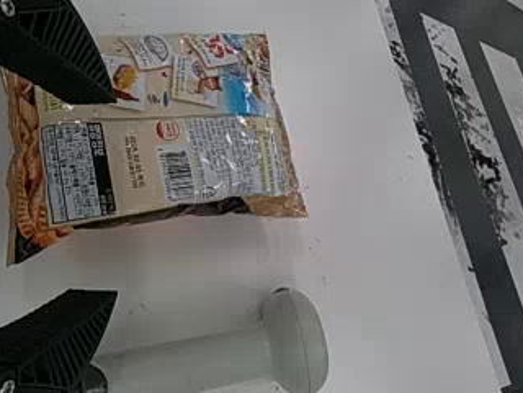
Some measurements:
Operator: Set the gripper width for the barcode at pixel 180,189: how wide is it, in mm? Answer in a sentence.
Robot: In reality, the barcode at pixel 180,189 is 17 mm wide.
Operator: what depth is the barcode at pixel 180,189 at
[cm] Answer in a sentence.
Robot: The barcode at pixel 180,189 is at a depth of 23.2 cm.
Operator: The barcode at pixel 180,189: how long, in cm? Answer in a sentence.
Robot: Measured end to end, the barcode at pixel 180,189 is approximately 3.6 cm.
